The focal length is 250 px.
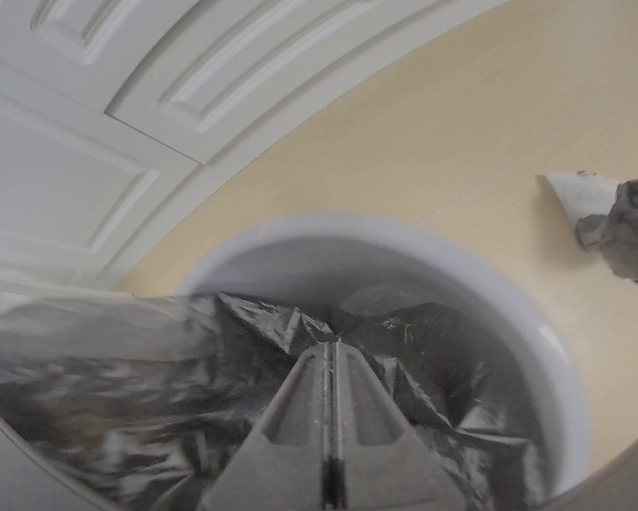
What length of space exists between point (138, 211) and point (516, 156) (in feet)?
2.075

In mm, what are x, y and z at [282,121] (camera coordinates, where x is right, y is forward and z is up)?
(-63, 384, 226)

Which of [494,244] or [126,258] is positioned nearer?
[494,244]

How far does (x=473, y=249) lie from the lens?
27.7 cm

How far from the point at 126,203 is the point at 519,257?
2.030 ft

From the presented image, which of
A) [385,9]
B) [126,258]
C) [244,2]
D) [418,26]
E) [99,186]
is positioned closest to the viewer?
[244,2]

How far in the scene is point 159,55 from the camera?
0.643 ft

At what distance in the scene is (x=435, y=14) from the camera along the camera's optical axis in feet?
0.860

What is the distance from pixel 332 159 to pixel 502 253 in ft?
0.908

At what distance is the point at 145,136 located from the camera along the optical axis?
28.6 cm

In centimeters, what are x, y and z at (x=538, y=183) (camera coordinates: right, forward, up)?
(28.1, 24.3, 8.2)

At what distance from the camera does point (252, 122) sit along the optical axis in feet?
1.179

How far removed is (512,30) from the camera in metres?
0.249

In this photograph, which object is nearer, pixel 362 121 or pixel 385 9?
pixel 385 9

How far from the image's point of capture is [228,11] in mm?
184

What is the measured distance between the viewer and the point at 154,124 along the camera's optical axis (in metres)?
0.276

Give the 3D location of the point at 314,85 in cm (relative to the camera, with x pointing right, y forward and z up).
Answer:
(-0.9, 33.6, 26.4)

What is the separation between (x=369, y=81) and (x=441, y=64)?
12.7 centimetres

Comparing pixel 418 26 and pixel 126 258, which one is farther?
pixel 126 258

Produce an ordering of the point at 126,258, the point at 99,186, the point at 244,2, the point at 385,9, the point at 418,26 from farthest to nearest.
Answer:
1. the point at 126,258
2. the point at 99,186
3. the point at 418,26
4. the point at 385,9
5. the point at 244,2

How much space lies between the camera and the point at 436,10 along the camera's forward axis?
0.836 feet

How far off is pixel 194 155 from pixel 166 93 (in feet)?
0.401

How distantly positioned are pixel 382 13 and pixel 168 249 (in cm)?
61.5
